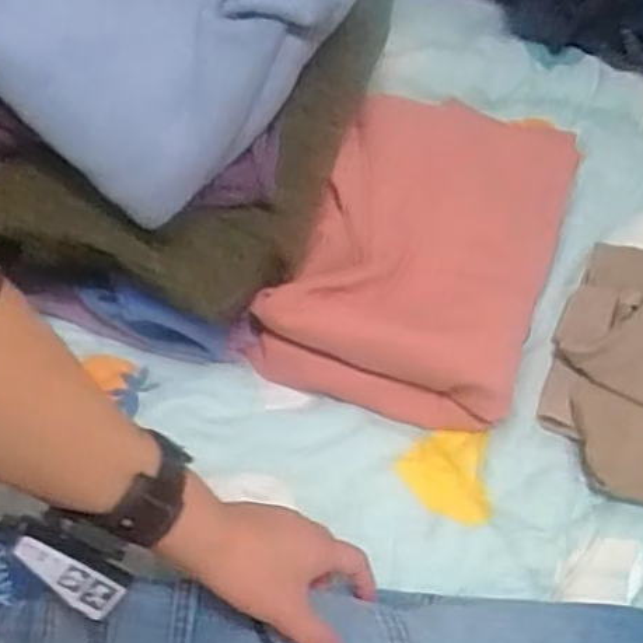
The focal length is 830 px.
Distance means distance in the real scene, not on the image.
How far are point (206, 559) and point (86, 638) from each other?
0.153 m

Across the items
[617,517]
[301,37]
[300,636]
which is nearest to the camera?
[300,636]

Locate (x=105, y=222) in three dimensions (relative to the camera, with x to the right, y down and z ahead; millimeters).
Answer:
(-136, -61, 534)

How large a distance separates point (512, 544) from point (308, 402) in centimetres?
18.6

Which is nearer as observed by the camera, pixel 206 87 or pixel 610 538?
pixel 206 87

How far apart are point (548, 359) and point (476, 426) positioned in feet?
0.253

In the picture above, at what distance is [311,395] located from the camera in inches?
25.73

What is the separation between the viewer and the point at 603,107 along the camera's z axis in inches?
28.75

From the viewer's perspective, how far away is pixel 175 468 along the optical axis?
1.370ft

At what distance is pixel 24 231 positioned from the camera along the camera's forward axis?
55.8cm

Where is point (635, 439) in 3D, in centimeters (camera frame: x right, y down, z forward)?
(22.5, 8.5, 59.1)

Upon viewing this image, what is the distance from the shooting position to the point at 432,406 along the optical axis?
0.635 meters

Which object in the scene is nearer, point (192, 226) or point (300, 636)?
point (300, 636)

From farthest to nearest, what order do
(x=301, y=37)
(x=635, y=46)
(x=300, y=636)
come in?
(x=635, y=46) > (x=301, y=37) > (x=300, y=636)

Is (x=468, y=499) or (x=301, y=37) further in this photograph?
(x=468, y=499)

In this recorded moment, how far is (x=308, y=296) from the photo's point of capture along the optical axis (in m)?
0.620

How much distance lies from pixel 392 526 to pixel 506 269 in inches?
8.41

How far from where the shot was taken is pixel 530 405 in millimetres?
631

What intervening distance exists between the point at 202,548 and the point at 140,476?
65 mm

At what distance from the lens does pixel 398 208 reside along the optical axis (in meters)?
0.633

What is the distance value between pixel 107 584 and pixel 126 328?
260 millimetres

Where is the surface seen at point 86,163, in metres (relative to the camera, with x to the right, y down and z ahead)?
(-0.138, -0.091, 0.500)

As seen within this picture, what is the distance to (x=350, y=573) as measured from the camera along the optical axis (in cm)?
53.4
